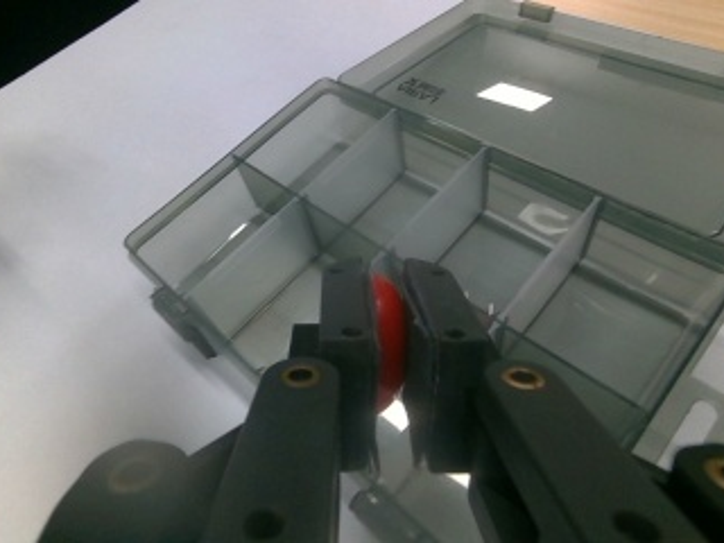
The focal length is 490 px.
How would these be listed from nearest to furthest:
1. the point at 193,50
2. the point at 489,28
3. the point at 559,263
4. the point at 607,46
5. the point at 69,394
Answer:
the point at 559,263 < the point at 69,394 < the point at 607,46 < the point at 489,28 < the point at 193,50

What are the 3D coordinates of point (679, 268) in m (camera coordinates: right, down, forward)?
(0.129, -0.001, 0.204)

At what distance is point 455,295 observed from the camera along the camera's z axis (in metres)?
0.09

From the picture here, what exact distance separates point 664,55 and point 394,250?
203 millimetres

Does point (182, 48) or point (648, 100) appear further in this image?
point (182, 48)

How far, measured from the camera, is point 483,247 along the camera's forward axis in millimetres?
226

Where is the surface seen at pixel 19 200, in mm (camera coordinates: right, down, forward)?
(-220, -46, 305)

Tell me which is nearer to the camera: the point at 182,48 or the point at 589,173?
the point at 589,173

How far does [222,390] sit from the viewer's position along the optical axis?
208 millimetres

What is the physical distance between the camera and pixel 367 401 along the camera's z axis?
0.256 feet

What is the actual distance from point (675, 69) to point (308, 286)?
222 mm

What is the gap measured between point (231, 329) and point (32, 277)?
0.14 meters

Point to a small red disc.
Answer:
[388, 340]

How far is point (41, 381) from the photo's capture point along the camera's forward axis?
0.23 meters

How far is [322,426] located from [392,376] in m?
0.03

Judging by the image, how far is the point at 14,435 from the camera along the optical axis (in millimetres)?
213

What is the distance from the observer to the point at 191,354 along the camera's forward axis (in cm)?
22.0

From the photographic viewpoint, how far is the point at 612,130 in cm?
24.9
